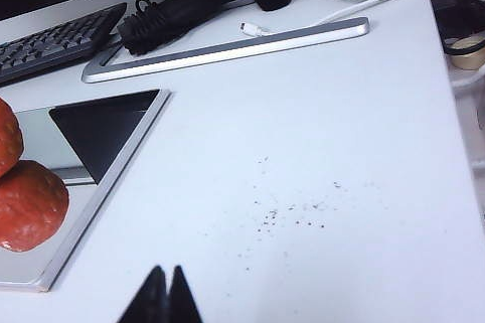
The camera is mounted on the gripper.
left or right of the jaws: the white platform
(A) left
(B) right
Answer: B
fingertips to the white platform, forward component along the gripper's axis only?
(A) 8.9 cm
(B) 16.3 cm
Answer: B
